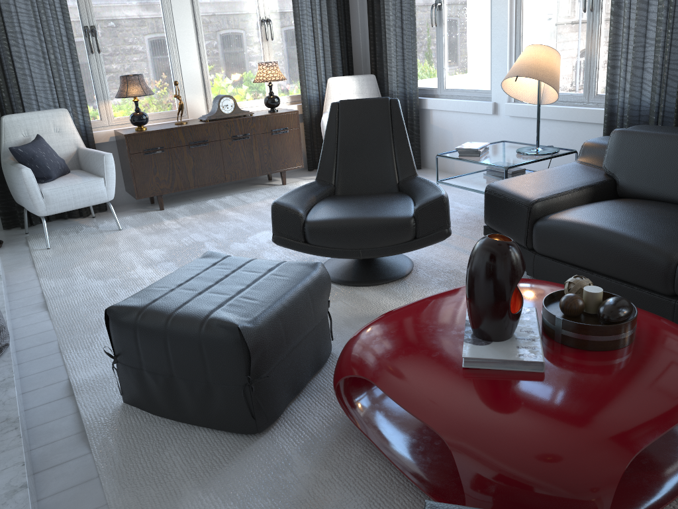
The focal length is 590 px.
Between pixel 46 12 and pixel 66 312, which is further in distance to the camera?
pixel 46 12

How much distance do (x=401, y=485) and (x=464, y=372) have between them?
1.15 feet

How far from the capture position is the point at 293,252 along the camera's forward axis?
10.9 feet

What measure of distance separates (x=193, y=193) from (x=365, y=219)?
270cm

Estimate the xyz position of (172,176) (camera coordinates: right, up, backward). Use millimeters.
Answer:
(-1254, 409, -4416)

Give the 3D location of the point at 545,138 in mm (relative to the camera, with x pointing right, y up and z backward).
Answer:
(1408, 628, -4006)

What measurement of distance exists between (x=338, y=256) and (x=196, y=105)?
2740 mm

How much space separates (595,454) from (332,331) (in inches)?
51.1

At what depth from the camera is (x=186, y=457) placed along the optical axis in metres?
1.72

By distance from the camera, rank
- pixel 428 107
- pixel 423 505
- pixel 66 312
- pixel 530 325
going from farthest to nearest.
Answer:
pixel 428 107 > pixel 66 312 > pixel 530 325 > pixel 423 505

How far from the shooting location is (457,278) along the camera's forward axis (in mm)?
2809

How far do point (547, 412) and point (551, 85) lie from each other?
89.2 inches

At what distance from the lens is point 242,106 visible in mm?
5082

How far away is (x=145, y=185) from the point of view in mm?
4329

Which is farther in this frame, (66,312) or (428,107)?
(428,107)

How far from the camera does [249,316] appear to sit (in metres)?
1.75

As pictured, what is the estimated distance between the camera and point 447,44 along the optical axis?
4.71 m

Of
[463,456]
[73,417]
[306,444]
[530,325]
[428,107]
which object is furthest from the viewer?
[428,107]

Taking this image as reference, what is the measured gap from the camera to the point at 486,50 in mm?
4367

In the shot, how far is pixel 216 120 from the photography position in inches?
179

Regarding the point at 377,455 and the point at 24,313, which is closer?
the point at 377,455

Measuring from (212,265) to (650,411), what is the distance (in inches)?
58.0

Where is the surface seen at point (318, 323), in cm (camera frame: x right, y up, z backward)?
(-7, -33, -207)
